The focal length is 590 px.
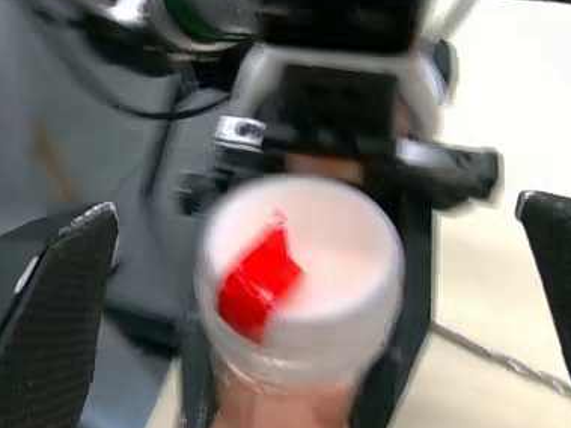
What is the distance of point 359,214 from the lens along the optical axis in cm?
11.8

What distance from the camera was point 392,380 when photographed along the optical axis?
133 millimetres

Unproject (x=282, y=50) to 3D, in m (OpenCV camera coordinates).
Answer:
(-0.001, -0.044, 0.157)

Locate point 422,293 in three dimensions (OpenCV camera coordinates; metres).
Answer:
(0.034, 0.020, 0.151)

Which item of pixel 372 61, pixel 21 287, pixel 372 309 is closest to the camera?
pixel 21 287

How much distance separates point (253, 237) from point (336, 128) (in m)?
0.06

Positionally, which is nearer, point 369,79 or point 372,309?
point 372,309

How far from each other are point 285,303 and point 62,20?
0.30m

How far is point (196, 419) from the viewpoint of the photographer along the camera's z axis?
132 millimetres

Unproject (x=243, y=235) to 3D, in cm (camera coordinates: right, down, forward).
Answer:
(-0.8, 0.4, 11.0)

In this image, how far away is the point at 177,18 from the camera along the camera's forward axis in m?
0.32

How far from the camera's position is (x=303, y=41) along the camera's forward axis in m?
0.15

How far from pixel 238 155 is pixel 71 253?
85mm

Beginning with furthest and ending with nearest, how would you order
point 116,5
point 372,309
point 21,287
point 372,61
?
point 116,5 > point 372,61 > point 372,309 > point 21,287

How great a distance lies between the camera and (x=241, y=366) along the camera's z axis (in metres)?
0.11

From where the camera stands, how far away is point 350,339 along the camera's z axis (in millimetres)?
102

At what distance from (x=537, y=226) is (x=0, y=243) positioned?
81mm

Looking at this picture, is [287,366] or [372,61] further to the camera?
[372,61]

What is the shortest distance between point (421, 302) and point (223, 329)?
6.4 centimetres

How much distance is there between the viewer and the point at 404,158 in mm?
154

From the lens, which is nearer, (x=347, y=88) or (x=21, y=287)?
(x=21, y=287)

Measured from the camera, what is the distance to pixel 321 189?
12.5 cm

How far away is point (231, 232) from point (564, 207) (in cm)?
5.6
